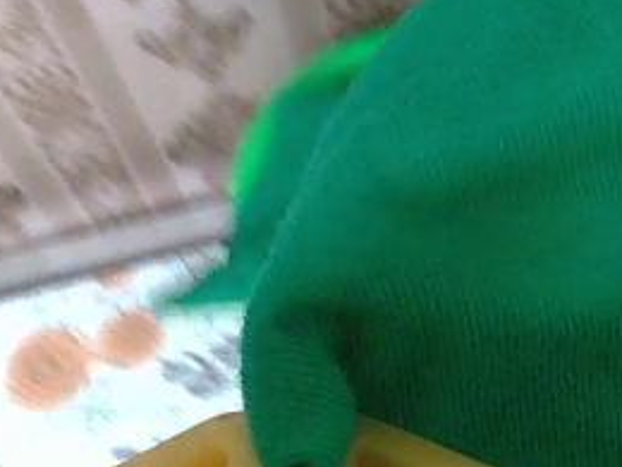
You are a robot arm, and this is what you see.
The image puts the point at (39, 264) at a depth of 0.461 m.
In camera coordinates, the point at (161, 456) has a depth of 0.084 m.
The straight-line distance between the point at (17, 290) and the point at (204, 116) is 0.128 m.
In the depth comparison of the point at (204, 116) and the point at (412, 295), the closer one is the point at (412, 295).
The depth of the point at (17, 290) is 0.457 m.
